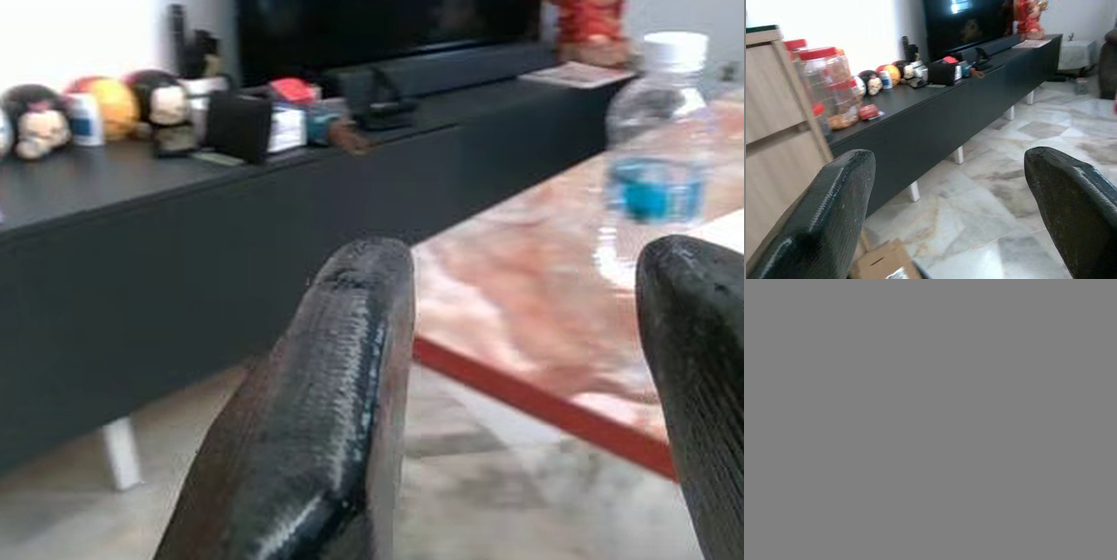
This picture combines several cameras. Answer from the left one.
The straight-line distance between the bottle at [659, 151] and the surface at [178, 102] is 108.0 cm.
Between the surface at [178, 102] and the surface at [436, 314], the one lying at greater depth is the surface at [178, 102].
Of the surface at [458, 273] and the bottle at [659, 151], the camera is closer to the bottle at [659, 151].
